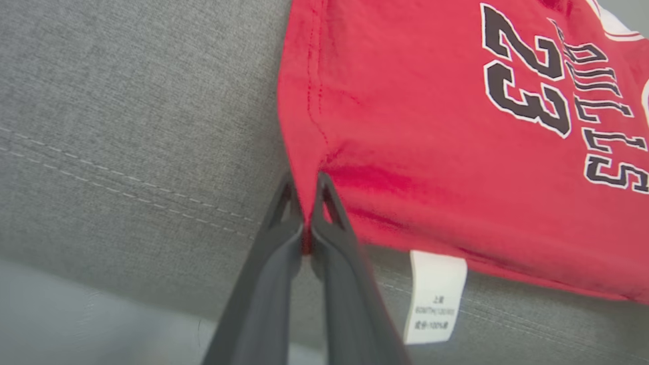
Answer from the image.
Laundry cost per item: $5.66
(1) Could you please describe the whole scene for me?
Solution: A dark two-fingered gripper reaches in from the bottom of the view and pinches the edge of a red garment with the number 23 on it. The garment has a white label and lies on a grey fabric surface with lines of stitching. A smooth, paler area is visible in the lower left corner.
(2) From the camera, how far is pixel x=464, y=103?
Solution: 0.207m.
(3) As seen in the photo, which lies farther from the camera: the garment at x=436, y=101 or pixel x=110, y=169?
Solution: The garment at x=436, y=101.
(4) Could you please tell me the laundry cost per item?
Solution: $5.66
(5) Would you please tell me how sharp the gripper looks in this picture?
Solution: Somewhat blurry
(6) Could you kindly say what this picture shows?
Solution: It shows a gripper holding the edge of a red garment with black, white-outlined lettering, laid on a grey fabric surface.
